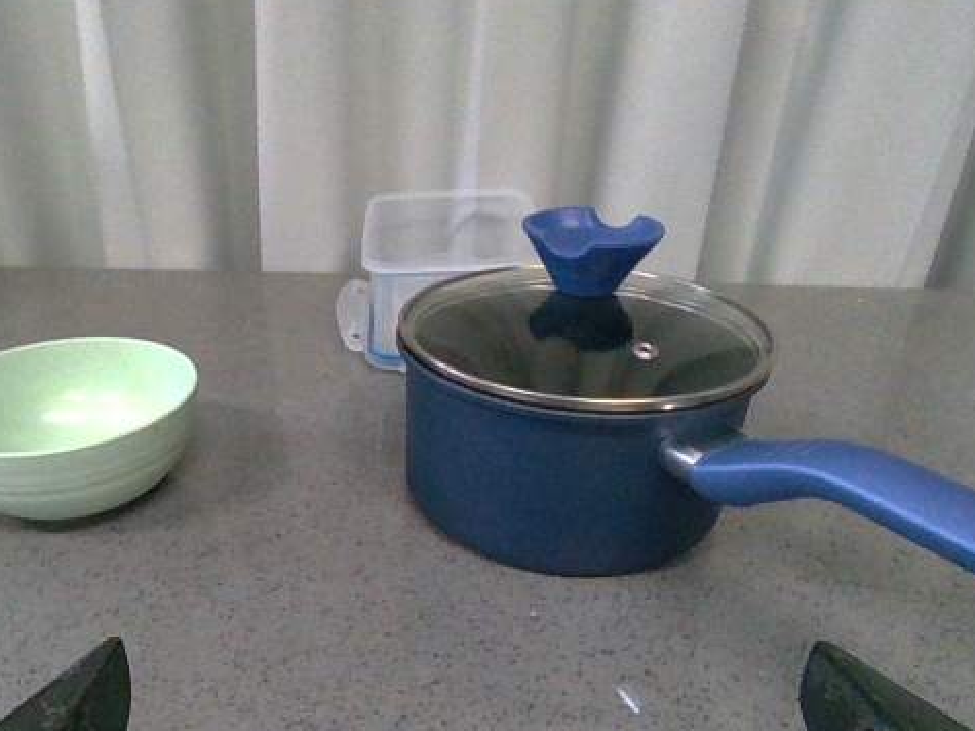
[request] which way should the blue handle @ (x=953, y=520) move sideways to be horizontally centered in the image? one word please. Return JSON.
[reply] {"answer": "left"}
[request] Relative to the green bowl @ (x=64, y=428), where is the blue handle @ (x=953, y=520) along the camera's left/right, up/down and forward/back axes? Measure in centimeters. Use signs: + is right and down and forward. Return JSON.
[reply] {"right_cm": 34.4, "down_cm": 4.0, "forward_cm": -22.4}
